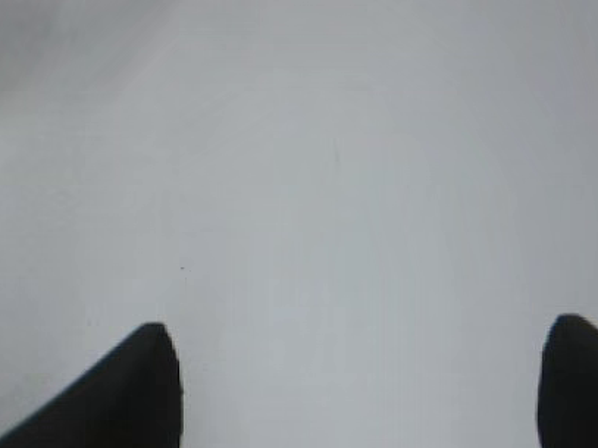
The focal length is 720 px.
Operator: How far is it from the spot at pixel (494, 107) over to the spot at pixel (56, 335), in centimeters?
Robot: 28.3 cm
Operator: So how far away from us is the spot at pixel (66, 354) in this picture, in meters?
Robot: 0.368 m
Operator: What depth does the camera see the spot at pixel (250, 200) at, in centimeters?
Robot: 41.4 cm
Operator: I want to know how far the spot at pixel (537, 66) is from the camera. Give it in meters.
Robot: 0.462 m
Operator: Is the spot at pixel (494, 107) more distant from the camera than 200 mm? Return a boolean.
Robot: true
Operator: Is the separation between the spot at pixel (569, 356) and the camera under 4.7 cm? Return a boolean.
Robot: false
